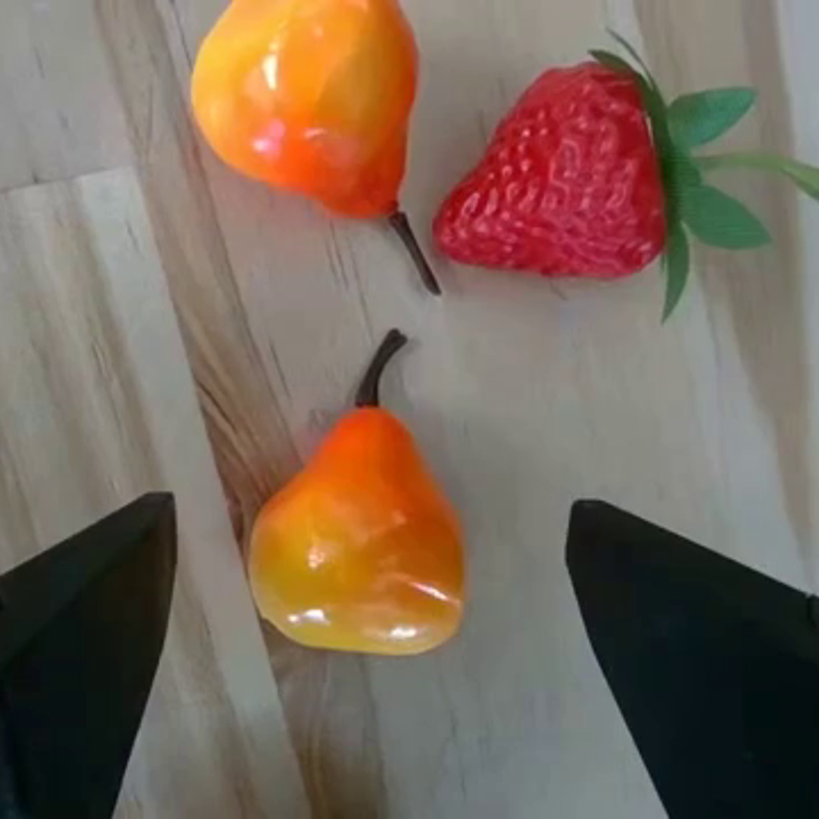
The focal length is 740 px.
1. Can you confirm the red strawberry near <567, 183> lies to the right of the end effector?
yes
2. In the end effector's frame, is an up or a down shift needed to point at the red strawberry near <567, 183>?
up
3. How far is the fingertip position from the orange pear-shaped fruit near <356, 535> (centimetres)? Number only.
1.4
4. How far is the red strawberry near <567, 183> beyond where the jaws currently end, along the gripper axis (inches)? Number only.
0.5
